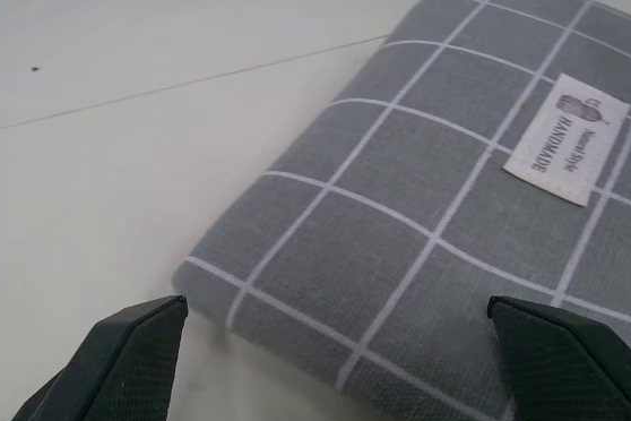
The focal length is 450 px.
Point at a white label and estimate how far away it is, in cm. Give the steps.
Pixel: (560, 155)
Edges: (531, 121), (607, 156)
Size in pixels = √((607 - 531)² + (156 - 121)²) = 84 px
Actual size ≈ 2.5 cm
Distance from the camera = focal length · actual size / size in pixels = 450 · 2.5 / 84 = 13.4 cm
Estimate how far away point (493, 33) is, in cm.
16.3
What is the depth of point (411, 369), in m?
0.098
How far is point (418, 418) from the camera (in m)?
0.095
